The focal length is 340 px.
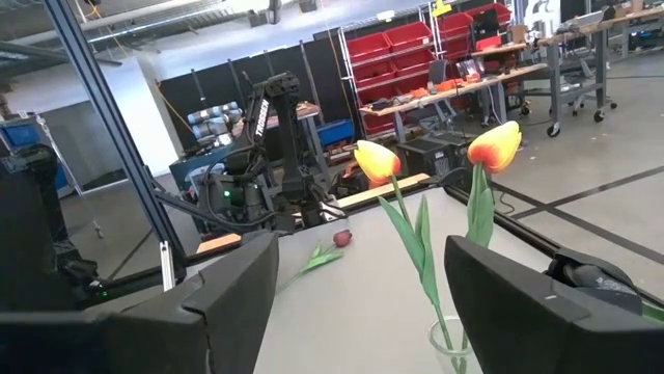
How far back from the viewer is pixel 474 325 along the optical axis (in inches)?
3.49

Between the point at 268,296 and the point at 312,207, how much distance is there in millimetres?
792

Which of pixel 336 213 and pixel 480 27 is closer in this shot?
pixel 336 213

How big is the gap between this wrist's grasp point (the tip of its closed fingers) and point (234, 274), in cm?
4.8

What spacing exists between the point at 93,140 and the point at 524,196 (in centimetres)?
487.1

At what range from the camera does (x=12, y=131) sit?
128.17 inches

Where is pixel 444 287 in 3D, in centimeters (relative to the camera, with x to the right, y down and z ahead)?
(18.7, 16.6, 56.4)

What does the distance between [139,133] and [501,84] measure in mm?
4455

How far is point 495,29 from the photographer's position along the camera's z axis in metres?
4.161

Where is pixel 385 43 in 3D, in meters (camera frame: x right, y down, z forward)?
(0.643, -1.806, 4.155)

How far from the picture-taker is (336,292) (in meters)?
0.629

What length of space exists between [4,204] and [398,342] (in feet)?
2.813

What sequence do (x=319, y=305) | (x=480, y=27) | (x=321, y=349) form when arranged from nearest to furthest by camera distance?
(x=321, y=349), (x=319, y=305), (x=480, y=27)

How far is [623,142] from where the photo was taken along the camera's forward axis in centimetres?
281.6

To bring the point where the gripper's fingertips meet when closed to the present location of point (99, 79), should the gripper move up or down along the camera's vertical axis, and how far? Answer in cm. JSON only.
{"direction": "up", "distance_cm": 25.2}

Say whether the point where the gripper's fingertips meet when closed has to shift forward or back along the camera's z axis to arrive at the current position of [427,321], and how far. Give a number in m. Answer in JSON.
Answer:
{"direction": "forward", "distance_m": 0.394}

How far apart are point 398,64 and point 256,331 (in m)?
4.471

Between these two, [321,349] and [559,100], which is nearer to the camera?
[321,349]

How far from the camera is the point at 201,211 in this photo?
2.702ft

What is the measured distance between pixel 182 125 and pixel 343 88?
218.8 cm

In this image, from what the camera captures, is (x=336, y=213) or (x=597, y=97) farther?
(x=597, y=97)

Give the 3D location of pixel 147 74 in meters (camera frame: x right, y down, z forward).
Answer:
(-2.467, -1.515, 4.414)

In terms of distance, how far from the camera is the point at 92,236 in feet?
12.902

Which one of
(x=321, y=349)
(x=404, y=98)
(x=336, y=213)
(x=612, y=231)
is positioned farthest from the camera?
(x=404, y=98)

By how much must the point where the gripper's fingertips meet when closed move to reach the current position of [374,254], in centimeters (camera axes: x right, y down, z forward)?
(7.6, 12.1, 60.9)

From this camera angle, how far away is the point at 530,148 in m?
3.286

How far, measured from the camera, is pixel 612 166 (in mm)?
2501
